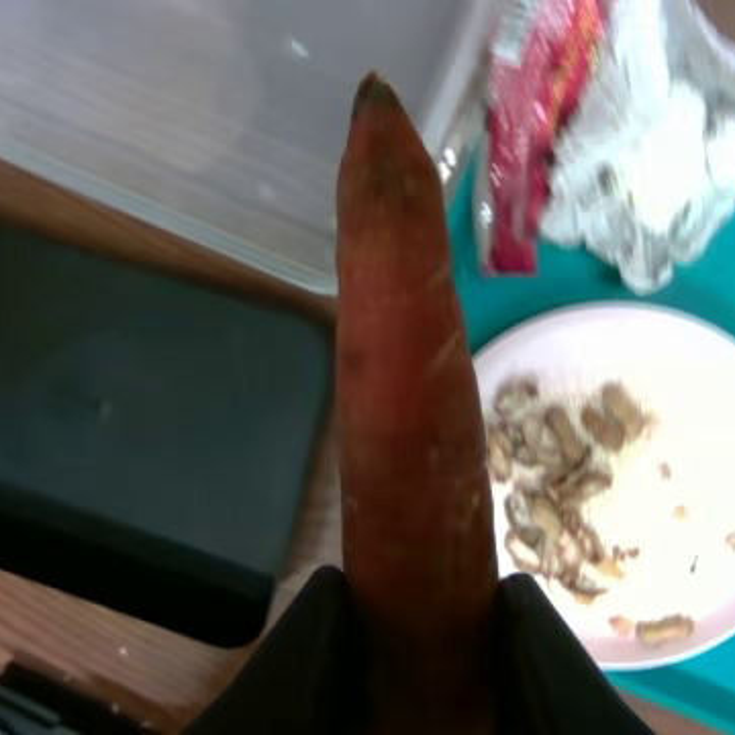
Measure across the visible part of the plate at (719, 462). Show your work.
True size: about 18.5 cm
Edges: (607, 302), (717, 645)
Size in pixels = sqrt((717 - 607)^2 + (645 - 302)^2) = 360 px
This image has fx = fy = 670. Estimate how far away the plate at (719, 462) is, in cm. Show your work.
Distance from the camera = focal length * true size / size in pixels = 670 * 18.5 / 360 = 34.4 cm
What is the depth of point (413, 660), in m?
0.080
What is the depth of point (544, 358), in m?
0.326
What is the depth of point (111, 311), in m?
0.369
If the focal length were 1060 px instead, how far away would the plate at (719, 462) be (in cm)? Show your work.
Distance from the camera = focal length * true size / size in pixels = 1060 * 18.5 / 360 = 54.5 cm
